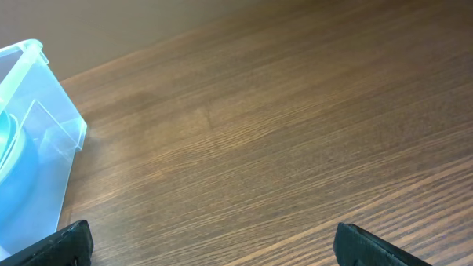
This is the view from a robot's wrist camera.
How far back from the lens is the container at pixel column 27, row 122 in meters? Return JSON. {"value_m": 0.275}
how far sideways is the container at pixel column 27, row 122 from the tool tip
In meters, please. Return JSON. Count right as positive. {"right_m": -0.210}
